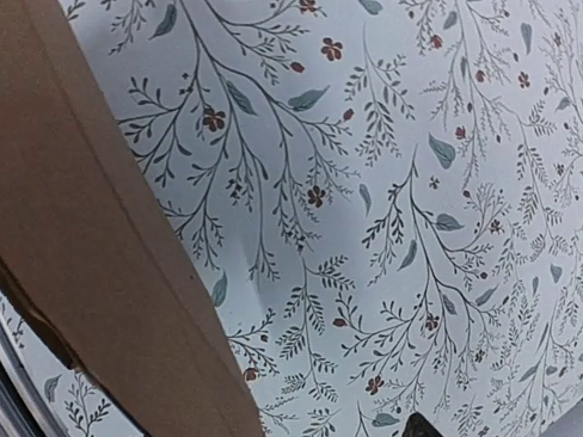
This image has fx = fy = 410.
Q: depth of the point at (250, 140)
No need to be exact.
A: 26 centimeters
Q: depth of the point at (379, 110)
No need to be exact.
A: 29 centimeters
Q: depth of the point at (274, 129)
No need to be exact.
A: 27 centimeters
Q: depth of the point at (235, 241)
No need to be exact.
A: 27 centimeters
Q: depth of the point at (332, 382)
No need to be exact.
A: 32 centimeters
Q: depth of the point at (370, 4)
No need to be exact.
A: 27 centimeters
